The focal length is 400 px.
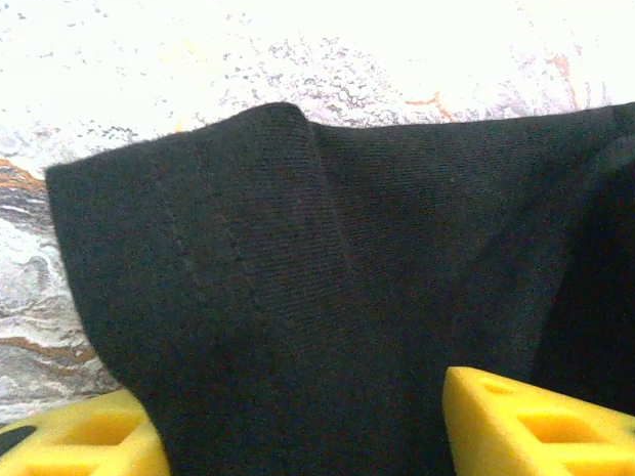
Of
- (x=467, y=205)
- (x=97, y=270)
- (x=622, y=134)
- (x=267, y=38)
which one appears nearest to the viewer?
(x=97, y=270)

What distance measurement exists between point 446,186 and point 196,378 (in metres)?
0.08

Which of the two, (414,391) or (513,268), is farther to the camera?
(513,268)

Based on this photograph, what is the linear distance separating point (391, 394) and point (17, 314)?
0.08 metres

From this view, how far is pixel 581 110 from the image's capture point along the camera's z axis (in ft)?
0.49

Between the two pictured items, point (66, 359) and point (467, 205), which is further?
point (467, 205)

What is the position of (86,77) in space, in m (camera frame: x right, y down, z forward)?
(-0.041, -0.029, 0.072)

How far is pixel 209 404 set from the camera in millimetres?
70

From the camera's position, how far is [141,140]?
78 mm

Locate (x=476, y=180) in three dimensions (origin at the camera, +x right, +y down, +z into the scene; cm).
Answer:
(4.5, -1.6, 11.2)

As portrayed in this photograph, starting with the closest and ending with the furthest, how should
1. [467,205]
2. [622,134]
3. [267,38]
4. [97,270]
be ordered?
[97,270]
[267,38]
[467,205]
[622,134]

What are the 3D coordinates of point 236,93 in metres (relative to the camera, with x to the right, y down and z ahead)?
(-0.017, -0.031, 0.085)

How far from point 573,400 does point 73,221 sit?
9.0 cm

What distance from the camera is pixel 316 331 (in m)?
0.08

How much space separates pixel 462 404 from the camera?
0.266 ft

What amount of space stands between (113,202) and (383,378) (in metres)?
0.07

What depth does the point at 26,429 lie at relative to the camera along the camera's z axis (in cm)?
6.4

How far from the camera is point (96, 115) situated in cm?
7.4

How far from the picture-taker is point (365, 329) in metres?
0.09

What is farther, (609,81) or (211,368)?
(609,81)

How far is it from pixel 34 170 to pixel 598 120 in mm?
166

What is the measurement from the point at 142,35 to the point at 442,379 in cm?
10.8

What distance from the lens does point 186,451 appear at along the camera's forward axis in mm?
69
